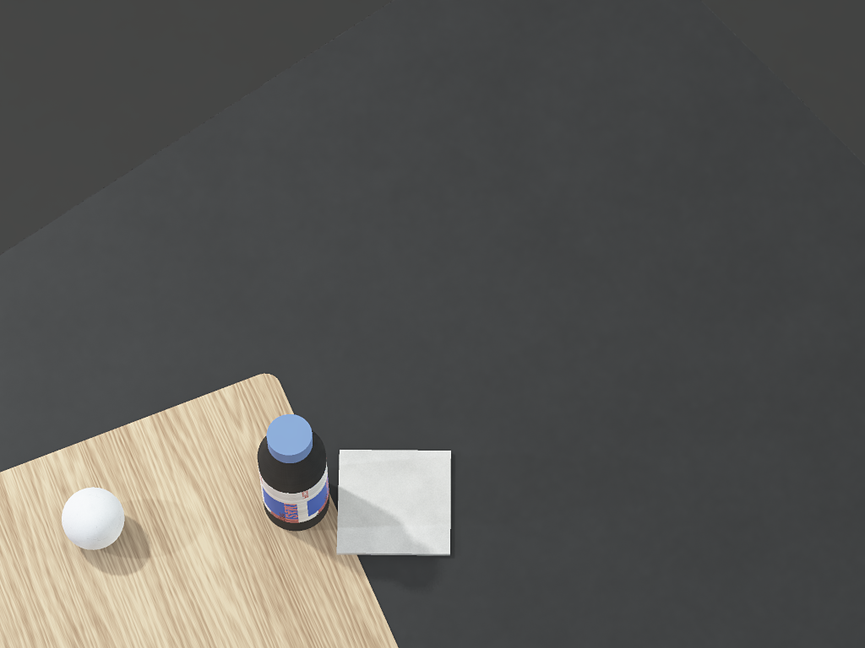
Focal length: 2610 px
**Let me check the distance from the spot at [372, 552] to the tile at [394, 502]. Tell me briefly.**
The distance separating the spot at [372, 552] and the tile at [394, 502] is roughly 4 centimetres.

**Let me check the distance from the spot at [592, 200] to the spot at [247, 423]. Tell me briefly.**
The distance separating the spot at [592, 200] and the spot at [247, 423] is roughly 31 centimetres.

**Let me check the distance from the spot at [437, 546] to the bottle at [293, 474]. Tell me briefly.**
The distance separating the spot at [437, 546] and the bottle at [293, 474] is roughly 13 centimetres.

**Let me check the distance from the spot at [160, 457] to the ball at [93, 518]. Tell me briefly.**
The distance separating the spot at [160, 457] and the ball at [93, 518] is roughly 9 centimetres.

